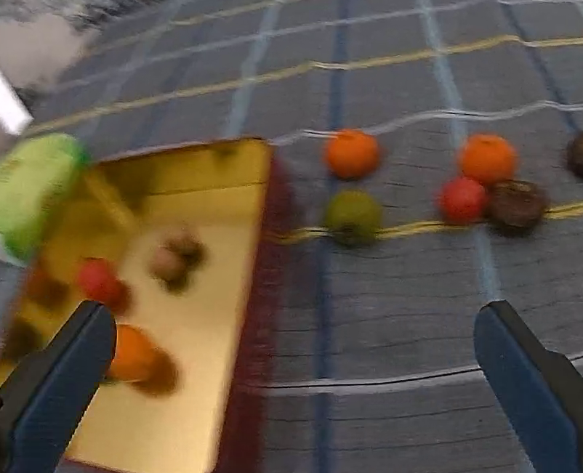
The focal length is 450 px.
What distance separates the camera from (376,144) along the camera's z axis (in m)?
0.346

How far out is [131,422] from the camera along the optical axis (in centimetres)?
25.9

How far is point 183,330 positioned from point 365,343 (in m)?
0.122

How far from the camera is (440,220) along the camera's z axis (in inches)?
11.39

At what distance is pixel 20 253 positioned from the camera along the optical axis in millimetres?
359

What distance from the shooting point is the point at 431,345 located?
238 mm

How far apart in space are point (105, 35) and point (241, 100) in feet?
1.506

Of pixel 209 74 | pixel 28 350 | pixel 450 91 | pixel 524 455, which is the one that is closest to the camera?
pixel 524 455

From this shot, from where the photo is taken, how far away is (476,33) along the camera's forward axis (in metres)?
0.413

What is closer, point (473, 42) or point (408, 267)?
point (408, 267)

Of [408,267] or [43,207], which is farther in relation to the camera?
[43,207]

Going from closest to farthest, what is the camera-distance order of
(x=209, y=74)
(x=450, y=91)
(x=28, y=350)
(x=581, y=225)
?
(x=581, y=225) → (x=28, y=350) → (x=450, y=91) → (x=209, y=74)

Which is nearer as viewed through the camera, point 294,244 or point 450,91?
point 294,244

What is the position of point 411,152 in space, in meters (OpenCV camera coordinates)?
(0.093, -0.064, 0.333)

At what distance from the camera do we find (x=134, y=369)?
25.5 cm

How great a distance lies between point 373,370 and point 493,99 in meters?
0.252

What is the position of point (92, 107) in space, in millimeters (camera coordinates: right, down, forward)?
(-266, -164, 535)

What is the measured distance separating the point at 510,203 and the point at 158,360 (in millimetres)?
248

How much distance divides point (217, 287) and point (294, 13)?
41.5cm

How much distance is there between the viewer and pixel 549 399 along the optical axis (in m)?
0.070

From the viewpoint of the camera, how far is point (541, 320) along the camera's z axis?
0.224m

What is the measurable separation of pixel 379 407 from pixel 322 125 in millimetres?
247

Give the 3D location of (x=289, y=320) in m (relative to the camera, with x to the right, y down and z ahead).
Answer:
(-0.001, 0.053, 0.276)
